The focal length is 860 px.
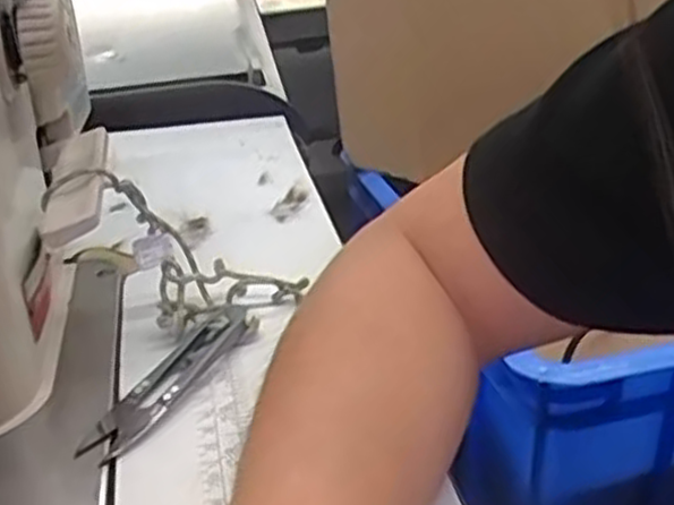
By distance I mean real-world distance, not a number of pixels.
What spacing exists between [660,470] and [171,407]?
0.326 meters

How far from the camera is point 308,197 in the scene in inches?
20.55

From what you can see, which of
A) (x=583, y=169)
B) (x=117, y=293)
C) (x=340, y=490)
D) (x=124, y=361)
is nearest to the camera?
(x=340, y=490)

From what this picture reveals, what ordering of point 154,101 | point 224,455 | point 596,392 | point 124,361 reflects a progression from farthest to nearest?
point 154,101
point 596,392
point 124,361
point 224,455

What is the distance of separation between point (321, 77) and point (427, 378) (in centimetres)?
90.4

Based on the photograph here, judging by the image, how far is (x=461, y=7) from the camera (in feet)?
2.610

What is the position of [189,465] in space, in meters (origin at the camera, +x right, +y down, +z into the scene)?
(-0.055, 0.080, 0.316)

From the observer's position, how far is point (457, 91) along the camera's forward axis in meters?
0.809

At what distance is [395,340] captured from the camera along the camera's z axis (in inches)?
11.34

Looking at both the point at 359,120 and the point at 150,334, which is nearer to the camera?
the point at 150,334

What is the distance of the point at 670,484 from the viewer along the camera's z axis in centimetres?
53.4

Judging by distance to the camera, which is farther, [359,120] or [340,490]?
[359,120]

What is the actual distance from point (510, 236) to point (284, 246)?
0.214 meters

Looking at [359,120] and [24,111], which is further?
[359,120]

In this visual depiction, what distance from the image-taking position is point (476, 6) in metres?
0.803

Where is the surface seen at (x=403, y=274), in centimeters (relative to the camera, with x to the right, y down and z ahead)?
(2.4, 0.8, 30.9)

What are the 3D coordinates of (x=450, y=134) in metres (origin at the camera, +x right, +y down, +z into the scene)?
(0.105, -0.110, 0.811)

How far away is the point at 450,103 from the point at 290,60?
0.338 m

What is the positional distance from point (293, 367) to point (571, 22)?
0.654 meters

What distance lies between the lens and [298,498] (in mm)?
235

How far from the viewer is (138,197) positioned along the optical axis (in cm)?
39.4

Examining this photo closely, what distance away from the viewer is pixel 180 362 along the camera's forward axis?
36.2 centimetres

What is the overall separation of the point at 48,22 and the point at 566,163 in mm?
209
